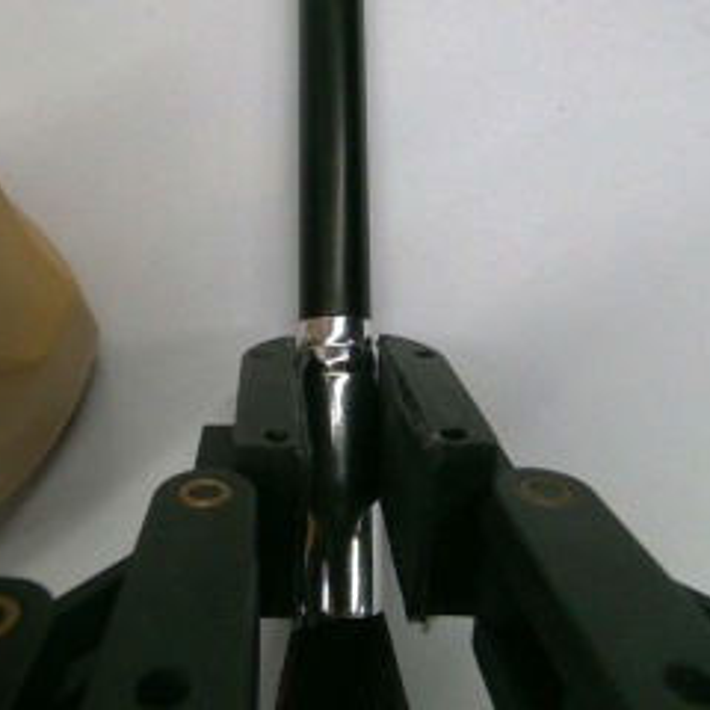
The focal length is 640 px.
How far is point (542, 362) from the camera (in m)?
0.111
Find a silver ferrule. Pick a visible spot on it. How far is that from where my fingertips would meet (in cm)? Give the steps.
Where the fingertips would meet: pixel (327, 397), depth ≈ 11.4 cm
Silver ferrule: pixel (344, 533), depth ≈ 8.6 cm
Ahead = object depth - fingertip depth = 8.6 - 11.4 = -2.8 cm
Right of the fingertips ≈ 0.0 cm
Down from the fingertips ≈ 1.6 cm
Straight-line distance = √(ahead² + right² + down²) = √((-2.8)² + 0.0² + 1.6²) = 3.2 cm
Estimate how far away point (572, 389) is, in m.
0.111
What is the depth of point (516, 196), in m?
0.115
